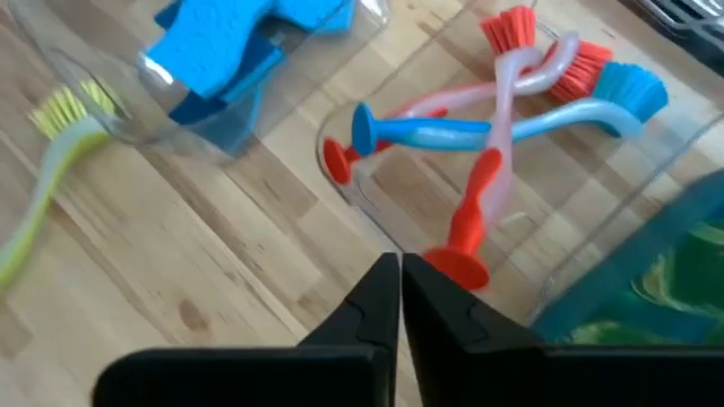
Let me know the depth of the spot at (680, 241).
around 25.5 cm

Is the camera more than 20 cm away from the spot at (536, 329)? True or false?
true

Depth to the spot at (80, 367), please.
around 32.5 cm

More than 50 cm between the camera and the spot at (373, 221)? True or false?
false

